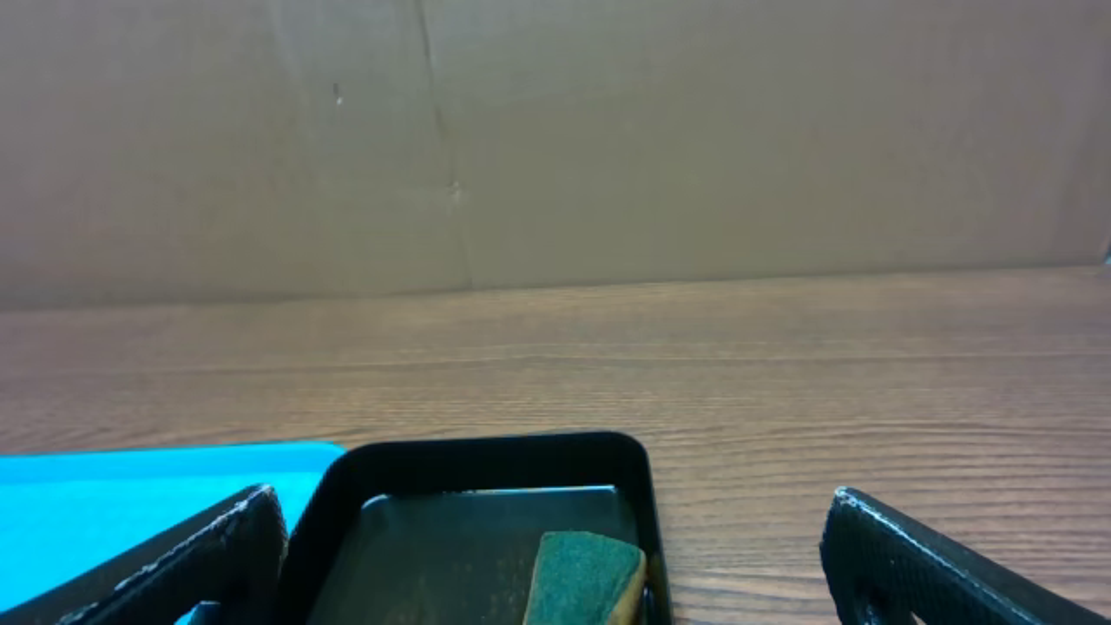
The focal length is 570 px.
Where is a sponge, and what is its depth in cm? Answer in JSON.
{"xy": [582, 582], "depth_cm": 25.7}
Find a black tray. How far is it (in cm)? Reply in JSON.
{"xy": [488, 455], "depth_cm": 34.2}
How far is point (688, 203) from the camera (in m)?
0.585
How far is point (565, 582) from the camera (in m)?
0.258
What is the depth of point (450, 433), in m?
0.419
